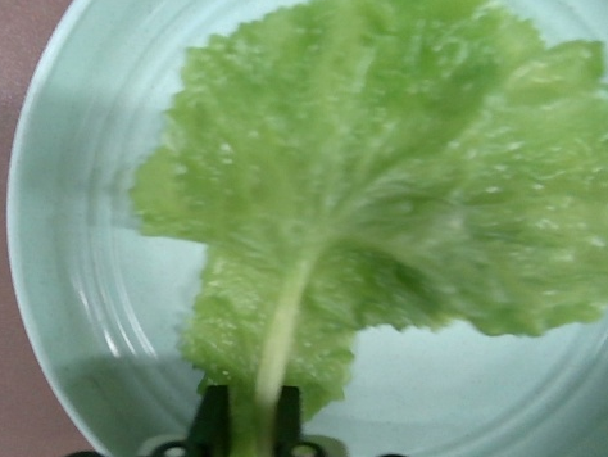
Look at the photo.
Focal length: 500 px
the depth at the green plate at (59, 256)? Report lengths in m. A rough figure will do. Just the number.
0.14
For point (25, 238) and point (157, 343), whose distance to the camera is larger?
point (157, 343)
Seen from the camera, which is farther off, point (240, 141) or point (5, 312)?
point (5, 312)
The crinkled leaf at (395, 202): more than 0.21 m from the lens or not? (yes/no)
No
Along the viewing direction, how far away is point (128, 67)? Report lengths in m. A rough figure will do. Just the number.
0.14
Give me the direct distance from the green plate at (59, 256) to the crinkled leaf at (395, 202). Report lengths in m. A rough figure will do. Just the number.
0.10
distance from camera to point (199, 50)? Report lengths in m. A rough figure will do. Just the number.
0.14
How long would a straight line from point (128, 67) to point (5, 312) be? Report lengths in m. A rough figure will do. Just the number.
0.09
